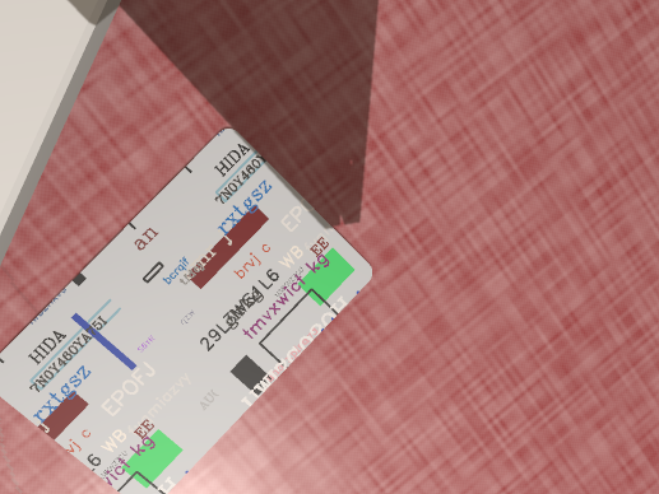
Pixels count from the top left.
How far is the card located at (180, 321) from me, looking through this camera (centimeters)? A rough figure will do. Format: JSON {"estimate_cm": 19}
What distance is the spot at (134, 7) from the camera at (centimeters)? A rough figure will do. Format: JSON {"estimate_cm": 19}
Range to the spot at (617, 50) (centimeters)? A rough figure will do. Format: JSON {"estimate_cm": 21}
What's the z-distance of the spot at (37, 242) from the camera (centimeters)? A rough figure will do. Format: JSON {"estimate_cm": 19}
Report the depth value at the spot at (440, 77). Report lengths in centimeters. A rough figure will do. Format: JSON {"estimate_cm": 20}
